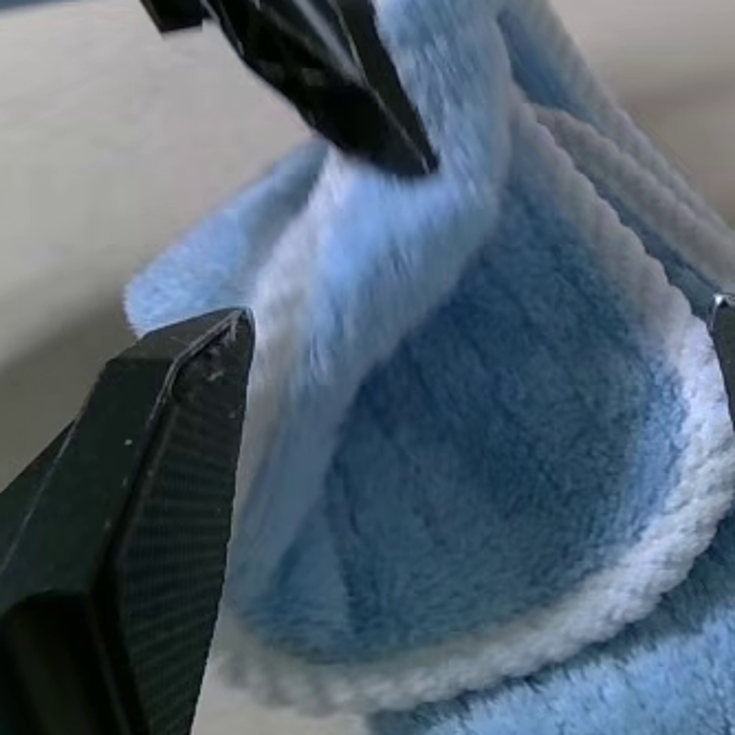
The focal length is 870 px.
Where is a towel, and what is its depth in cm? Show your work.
Location: (494, 555)
Edges: (290, 704), (727, 227)
Size in the image = √((727 - 290)² + (704 - 227)²) = 647 px
Real size ≈ 10.5 cm
Depth = focal length × real size / size in the image = 870 × 10.5 / 647 = 14.1 cm
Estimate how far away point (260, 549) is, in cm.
12.2
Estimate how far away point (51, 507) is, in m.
0.065
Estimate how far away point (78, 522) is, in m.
0.063
